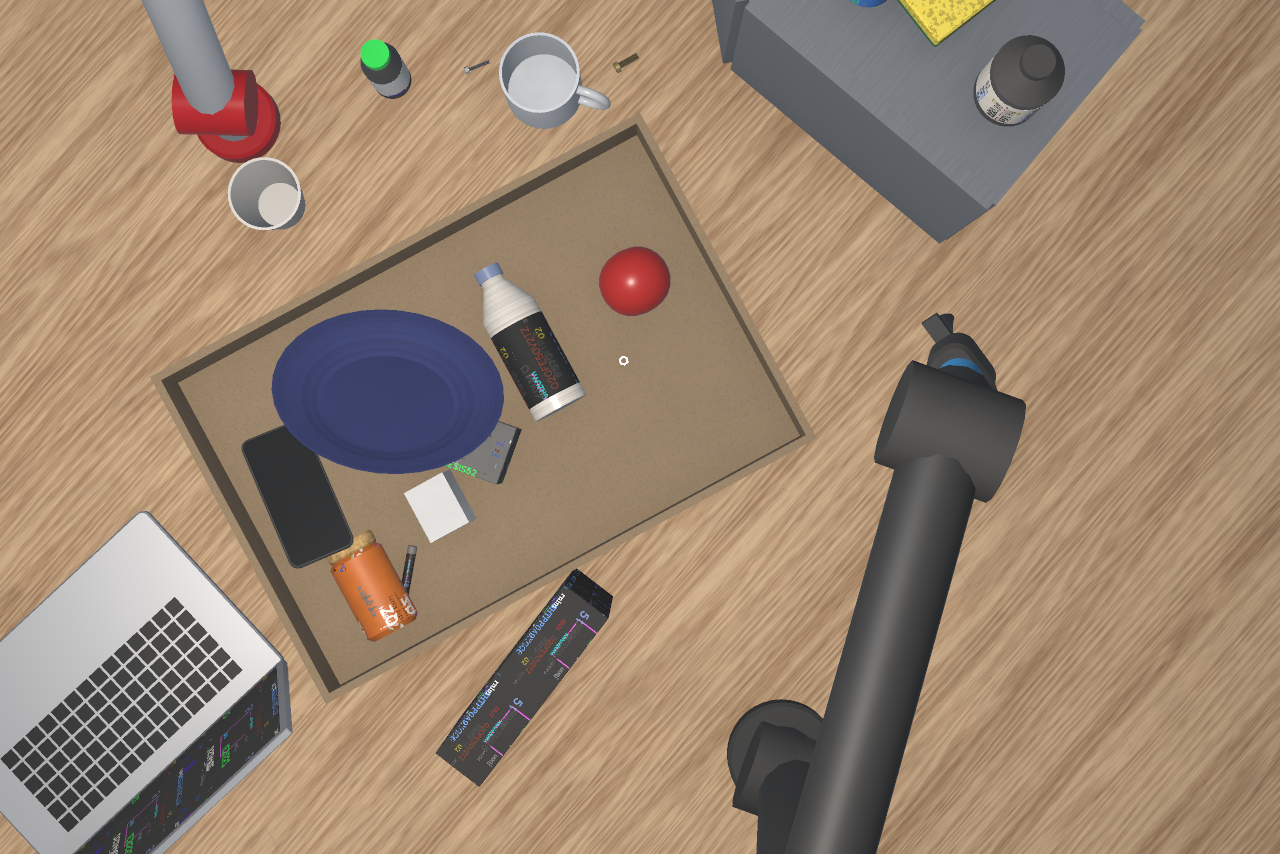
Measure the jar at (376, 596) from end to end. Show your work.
Actual size ≈ 10.2 cm
Endpoints: (350, 547), (395, 630)
Size in the image = √((395 − 350)² + (630 − 547)²) = 94 px
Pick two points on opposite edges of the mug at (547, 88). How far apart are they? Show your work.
Actual size ≈ 10.1 cm
Endpoints: (513, 42), (569, 117)
Size in the image = √((569 − 513)² + (117 − 42)²) = 94 px
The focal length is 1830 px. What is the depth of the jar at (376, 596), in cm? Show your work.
Depth = focal length × actual size ÷ size in the image = 1830 × 10.2 ÷ 94 = 198.6 cm
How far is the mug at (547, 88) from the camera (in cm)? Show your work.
Depth = focal length × actual size ÷ size in the image = 1830 × 10.1 ÷ 94 = 196.6 cm
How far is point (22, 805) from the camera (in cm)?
202.8
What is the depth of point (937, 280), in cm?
204.8
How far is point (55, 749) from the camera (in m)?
2.028
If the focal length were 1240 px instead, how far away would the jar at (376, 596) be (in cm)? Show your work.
Depth = focal length × actual size ÷ size in the image = 1240 × 10.2 ÷ 94 = 134.6 cm
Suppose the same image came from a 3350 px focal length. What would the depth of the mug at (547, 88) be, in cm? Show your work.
Depth = focal length × actual size ÷ size in the image = 3350 × 10.1 ÷ 94 = 359.9 cm
